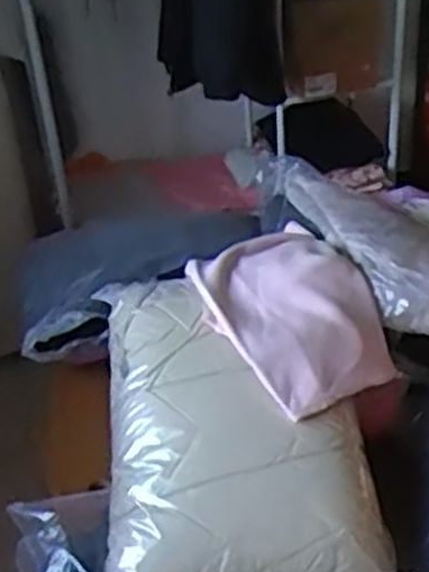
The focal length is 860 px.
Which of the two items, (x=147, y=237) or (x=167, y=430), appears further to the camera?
(x=147, y=237)

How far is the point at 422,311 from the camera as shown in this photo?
1.267m

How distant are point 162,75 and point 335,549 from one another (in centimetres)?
168.8

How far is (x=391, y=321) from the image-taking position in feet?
4.092

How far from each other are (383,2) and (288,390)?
4.306 feet

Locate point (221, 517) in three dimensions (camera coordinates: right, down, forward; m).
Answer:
(0.010, 0.286, 1.083)

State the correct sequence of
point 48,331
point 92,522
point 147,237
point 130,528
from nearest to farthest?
point 130,528, point 92,522, point 48,331, point 147,237

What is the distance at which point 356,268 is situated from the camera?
1.292m

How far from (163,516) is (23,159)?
1247 mm

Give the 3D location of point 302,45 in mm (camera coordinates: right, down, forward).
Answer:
(218, -595, 2078)

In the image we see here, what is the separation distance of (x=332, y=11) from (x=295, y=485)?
1.361 m

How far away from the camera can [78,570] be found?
1.199 m

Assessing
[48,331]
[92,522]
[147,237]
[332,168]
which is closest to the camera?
[92,522]

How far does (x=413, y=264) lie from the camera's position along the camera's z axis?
1.321 metres

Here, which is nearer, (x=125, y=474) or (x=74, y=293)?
(x=125, y=474)

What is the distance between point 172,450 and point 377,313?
0.356 m

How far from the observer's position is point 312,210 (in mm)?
1542

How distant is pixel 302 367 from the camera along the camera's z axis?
1.164 m

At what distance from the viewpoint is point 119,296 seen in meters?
1.366

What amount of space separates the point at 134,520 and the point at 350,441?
0.301 m

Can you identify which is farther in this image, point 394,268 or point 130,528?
point 394,268

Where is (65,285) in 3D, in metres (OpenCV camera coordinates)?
(-0.271, -0.002, 1.594)

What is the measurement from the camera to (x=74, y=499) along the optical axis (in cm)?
125.1
